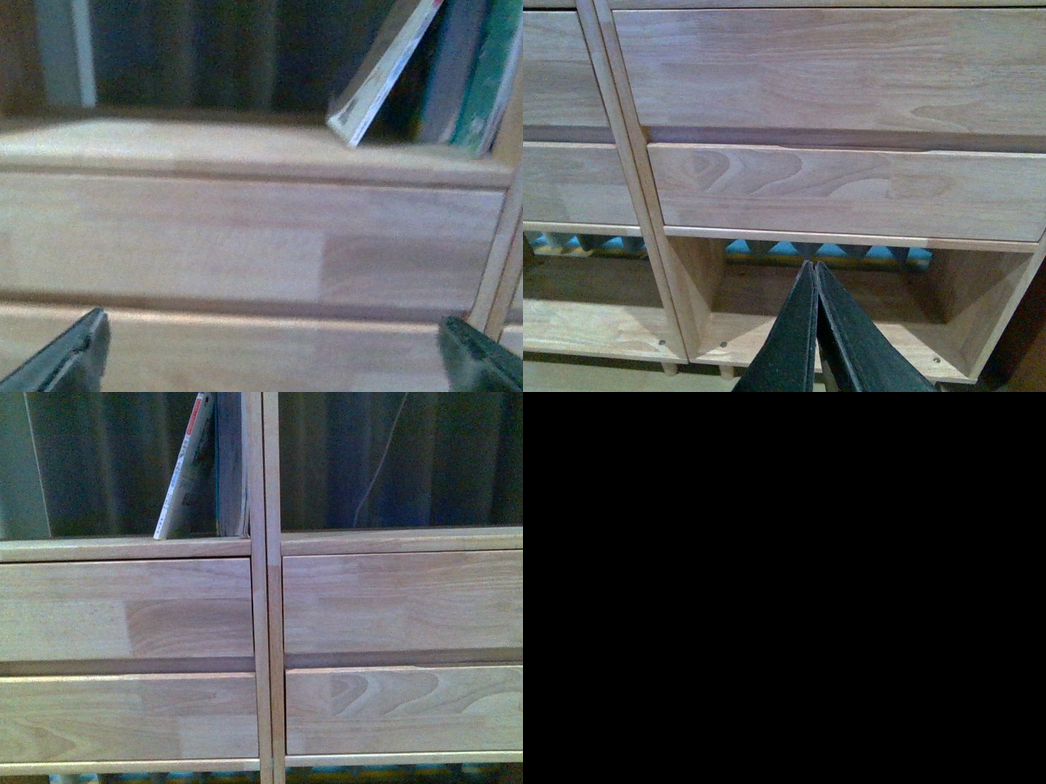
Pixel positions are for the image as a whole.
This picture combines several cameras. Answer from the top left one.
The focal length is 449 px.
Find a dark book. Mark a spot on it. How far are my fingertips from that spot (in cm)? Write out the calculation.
Where the fingertips would meet: at (271, 328), depth ≈ 10.2 cm
Dark book: at (457, 48), depth ≈ 44.8 cm
Ahead = object depth - fingertip depth = 44.8 - 10.2 = 34.6 cm
Right of the fingertips ≈ 21.9 cm
Down from the fingertips ≈ -20.9 cm
Distance = sqrt(ahead^2 + right^2 + down^2) = sqrt(34.6^2 + 21.9^2 + (-20.9)^2) = 46.0 cm
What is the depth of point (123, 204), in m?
0.43
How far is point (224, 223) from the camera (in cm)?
43.2
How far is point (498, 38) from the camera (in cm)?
41.0
